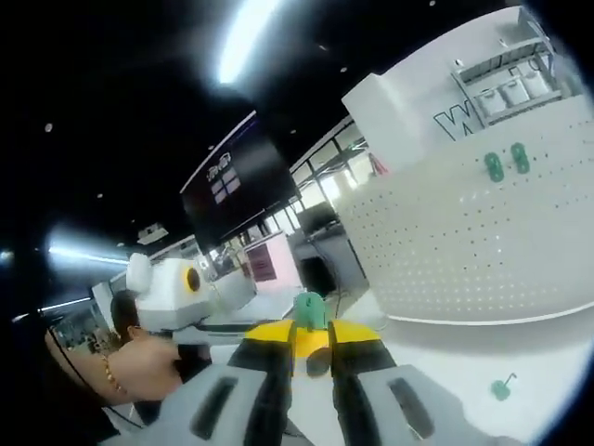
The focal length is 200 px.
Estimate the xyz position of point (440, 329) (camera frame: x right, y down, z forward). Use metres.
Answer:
(0.304, 0.233, 0.335)

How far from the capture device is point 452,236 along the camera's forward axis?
279 millimetres

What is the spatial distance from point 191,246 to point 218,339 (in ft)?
21.341

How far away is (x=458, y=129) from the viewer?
1.687m

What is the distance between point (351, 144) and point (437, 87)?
7.353 feet

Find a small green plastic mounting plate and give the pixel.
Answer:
(309, 309)

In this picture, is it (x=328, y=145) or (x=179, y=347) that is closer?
(x=179, y=347)

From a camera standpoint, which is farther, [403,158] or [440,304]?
[403,158]

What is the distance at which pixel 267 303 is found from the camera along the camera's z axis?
0.759 metres

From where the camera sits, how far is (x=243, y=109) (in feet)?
7.269

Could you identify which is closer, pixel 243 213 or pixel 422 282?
pixel 422 282

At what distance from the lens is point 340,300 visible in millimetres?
2516

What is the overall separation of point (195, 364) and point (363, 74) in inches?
125.32

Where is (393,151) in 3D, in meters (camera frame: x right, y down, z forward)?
(1.157, -1.050, 2.383)

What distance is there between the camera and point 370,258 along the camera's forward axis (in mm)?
460

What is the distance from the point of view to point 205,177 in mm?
729

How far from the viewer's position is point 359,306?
0.637 meters

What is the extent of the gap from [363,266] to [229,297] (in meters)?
3.629
